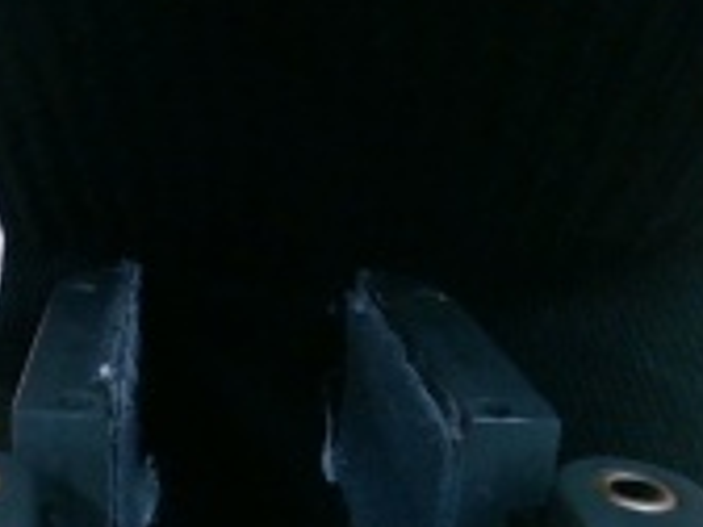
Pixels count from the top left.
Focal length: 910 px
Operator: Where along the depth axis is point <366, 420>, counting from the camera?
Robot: 9.0 centimeters
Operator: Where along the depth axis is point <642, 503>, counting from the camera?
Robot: 7.2 centimeters
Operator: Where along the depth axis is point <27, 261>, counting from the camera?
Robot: 10.0 centimeters
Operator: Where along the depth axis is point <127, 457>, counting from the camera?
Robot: 7.7 centimeters
